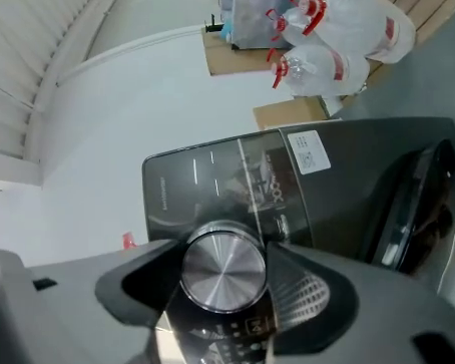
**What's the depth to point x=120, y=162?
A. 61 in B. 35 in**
B

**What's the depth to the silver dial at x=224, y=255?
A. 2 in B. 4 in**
B

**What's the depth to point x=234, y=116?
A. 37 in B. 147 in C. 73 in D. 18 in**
A

